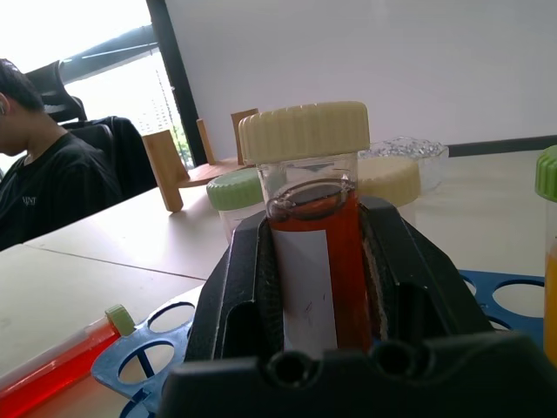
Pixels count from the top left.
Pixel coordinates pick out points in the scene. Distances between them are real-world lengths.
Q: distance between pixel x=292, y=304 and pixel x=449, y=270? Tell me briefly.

About 3.8 cm, straight-line.

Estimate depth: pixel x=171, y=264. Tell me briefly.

I'd say 38.6 cm.

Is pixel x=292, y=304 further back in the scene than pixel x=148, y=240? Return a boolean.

false

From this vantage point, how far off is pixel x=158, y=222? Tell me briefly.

That's 54.3 cm.

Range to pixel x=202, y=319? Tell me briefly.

That's 6.6 cm.

